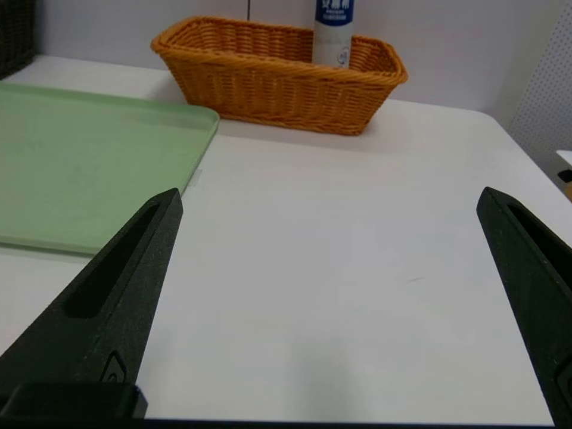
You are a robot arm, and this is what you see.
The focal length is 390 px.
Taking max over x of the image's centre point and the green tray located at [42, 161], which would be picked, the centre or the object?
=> the centre
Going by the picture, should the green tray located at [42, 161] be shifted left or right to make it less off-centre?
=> right
